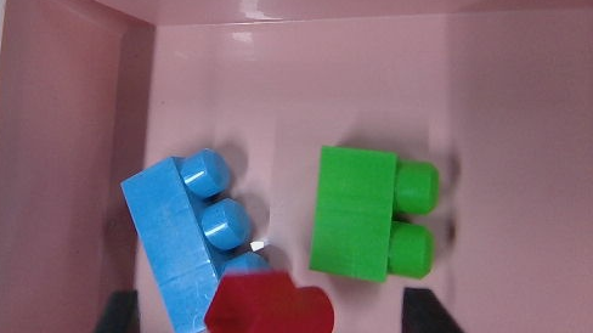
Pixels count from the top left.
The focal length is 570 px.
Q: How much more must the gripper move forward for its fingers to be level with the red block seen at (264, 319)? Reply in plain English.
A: Moving straight along its axis, the tool tip reaches the level of the red block seen at (264, 319) after 3.1 in.
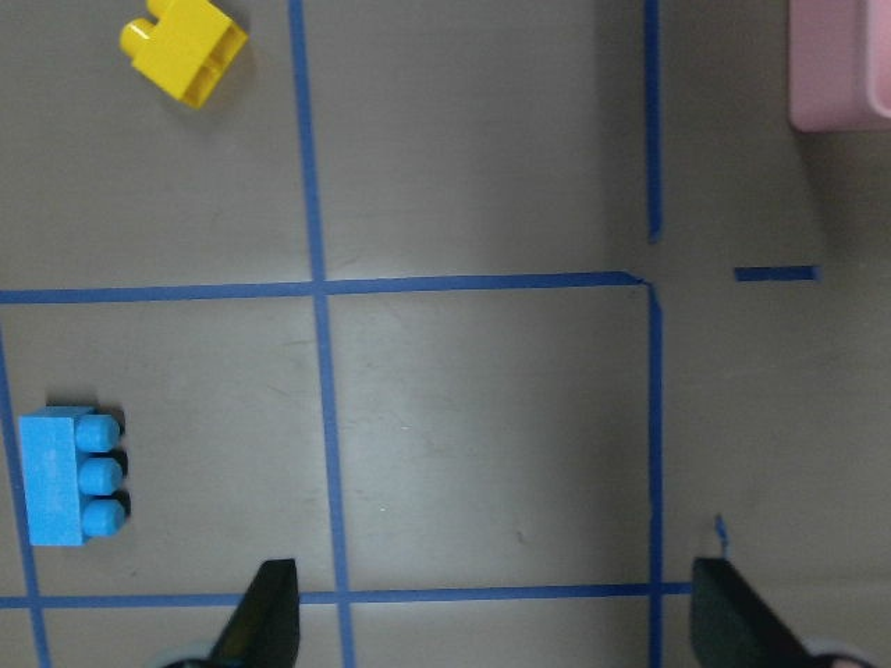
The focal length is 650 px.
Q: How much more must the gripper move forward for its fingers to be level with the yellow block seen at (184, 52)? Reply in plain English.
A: Moving straight along its axis, the tool tip reaches the level of the yellow block seen at (184, 52) after 10.9 in.
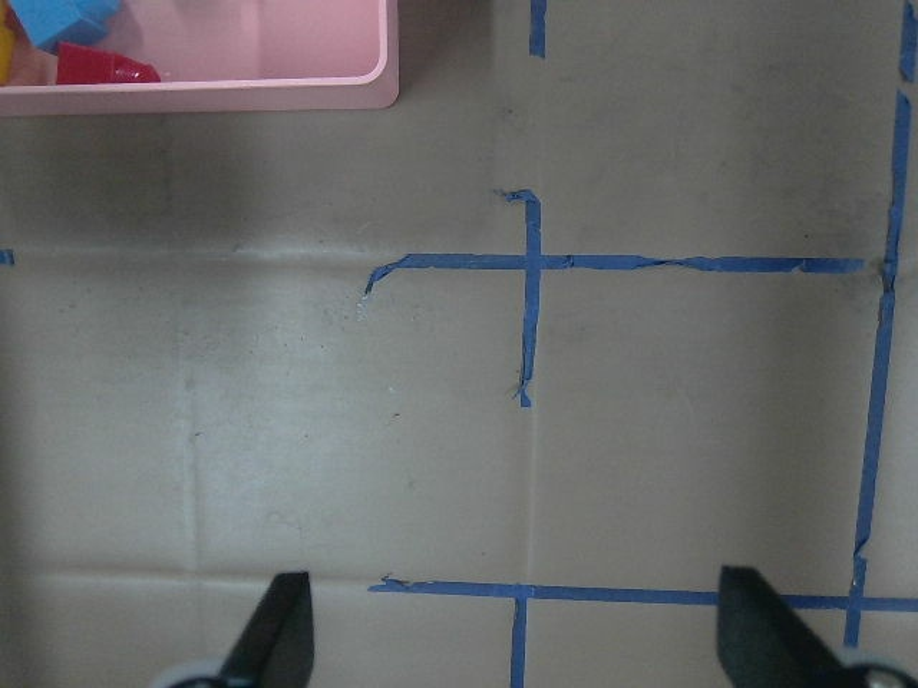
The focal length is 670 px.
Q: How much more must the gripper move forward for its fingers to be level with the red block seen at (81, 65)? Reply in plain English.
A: Moving straight along its axis, the tool tip reaches the level of the red block seen at (81, 65) after 11.3 in.
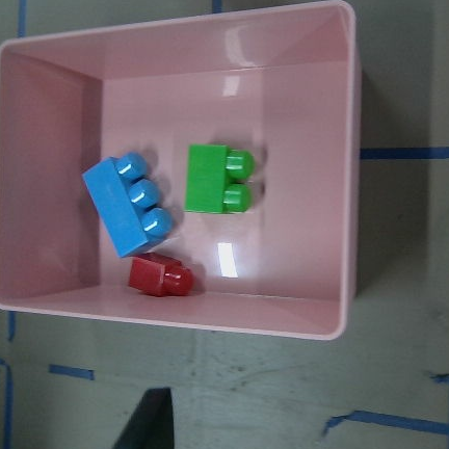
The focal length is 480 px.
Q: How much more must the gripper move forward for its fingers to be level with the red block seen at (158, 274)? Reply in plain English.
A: Moving straight along its axis, the tool tip reaches the level of the red block seen at (158, 274) after 11.9 in.
